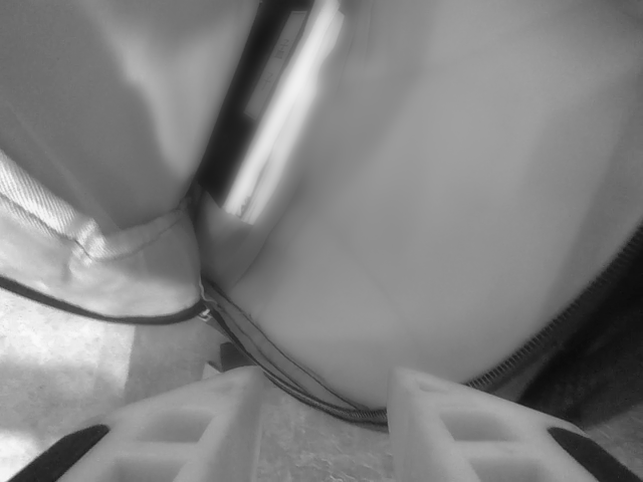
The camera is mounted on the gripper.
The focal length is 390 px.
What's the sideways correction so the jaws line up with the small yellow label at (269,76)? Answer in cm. left 4.4 centimeters
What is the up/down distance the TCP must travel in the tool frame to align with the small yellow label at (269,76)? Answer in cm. up 5.2 centimeters
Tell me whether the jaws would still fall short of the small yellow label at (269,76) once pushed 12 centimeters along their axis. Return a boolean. true
